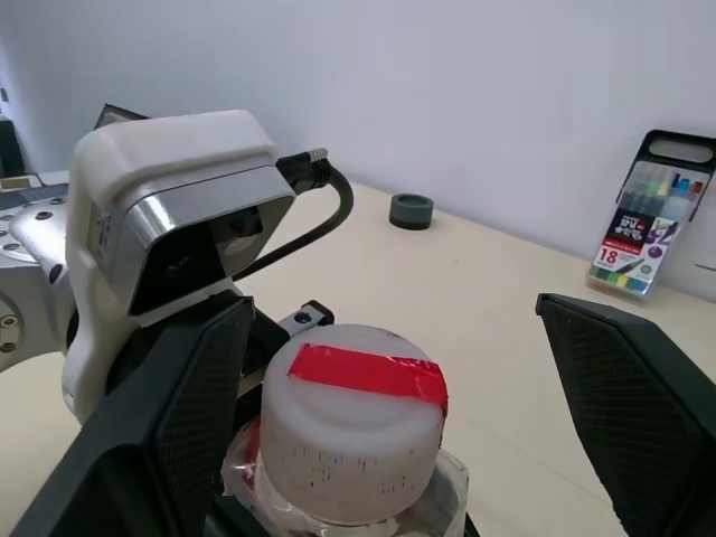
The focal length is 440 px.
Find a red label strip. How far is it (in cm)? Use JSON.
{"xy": [321, 364], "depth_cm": 9.9}
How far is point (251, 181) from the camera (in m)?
0.11
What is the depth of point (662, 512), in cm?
6.4
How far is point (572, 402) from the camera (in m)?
0.09
